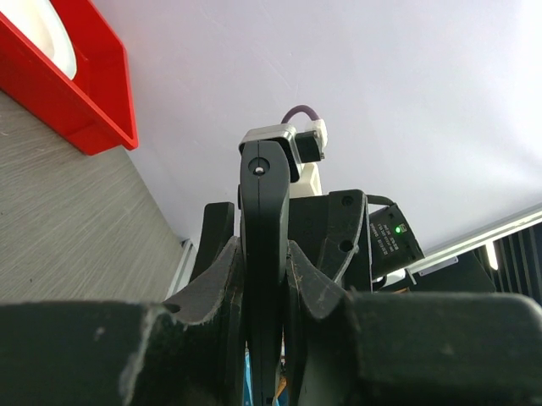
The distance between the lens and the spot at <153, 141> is 72 centimeters.
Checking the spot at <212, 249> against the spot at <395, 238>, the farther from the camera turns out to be the spot at <395, 238>.
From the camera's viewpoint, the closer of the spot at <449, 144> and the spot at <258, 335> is the spot at <258, 335>.
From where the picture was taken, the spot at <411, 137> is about 75 centimeters away.
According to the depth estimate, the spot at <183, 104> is 70 centimeters from the camera.
